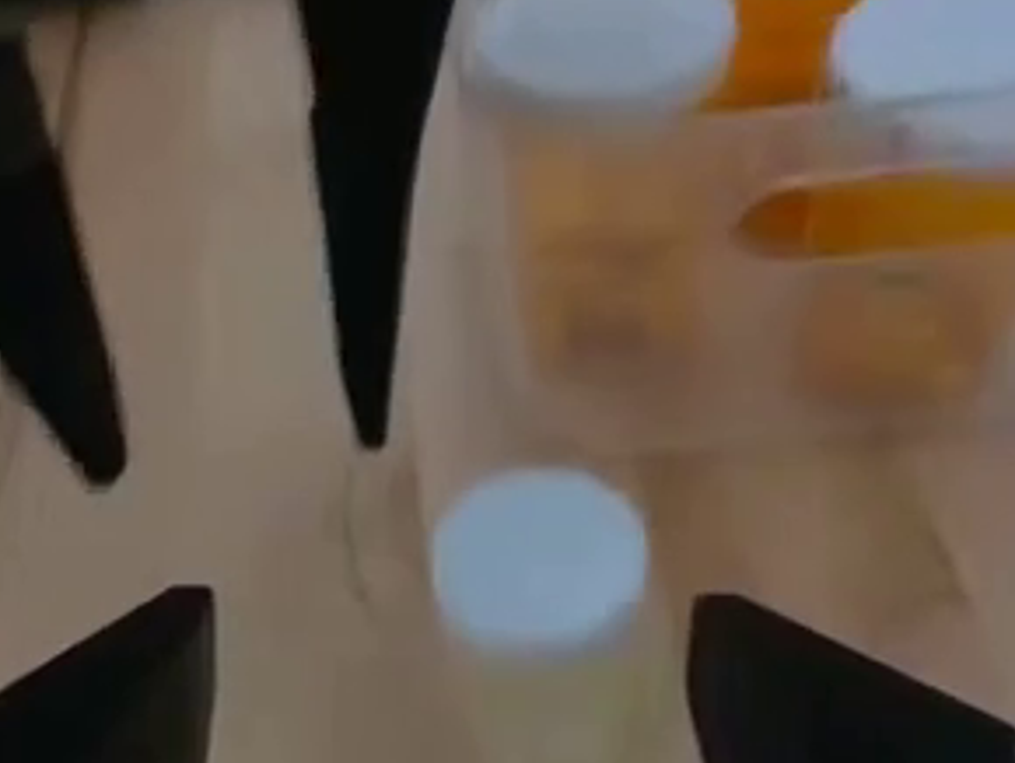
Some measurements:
- the white cap near (540, 537) - width: 0.027 meters
